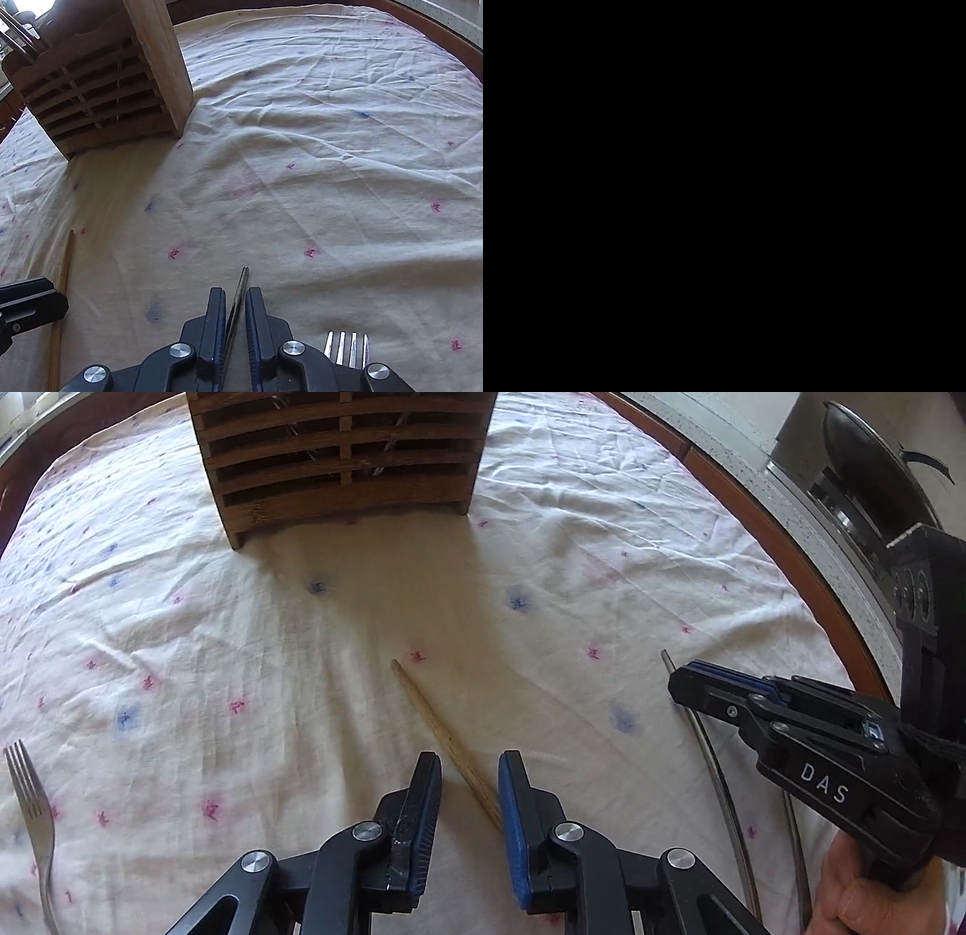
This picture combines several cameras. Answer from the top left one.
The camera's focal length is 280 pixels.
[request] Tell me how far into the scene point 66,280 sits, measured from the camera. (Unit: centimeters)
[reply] 15.2 cm
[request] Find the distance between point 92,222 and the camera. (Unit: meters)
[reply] 0.182 m
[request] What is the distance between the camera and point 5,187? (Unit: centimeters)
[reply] 26.7 cm
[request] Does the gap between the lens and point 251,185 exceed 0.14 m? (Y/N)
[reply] Y
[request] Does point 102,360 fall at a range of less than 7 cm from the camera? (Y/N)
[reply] N
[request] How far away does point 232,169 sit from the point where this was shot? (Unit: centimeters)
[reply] 18.5 cm
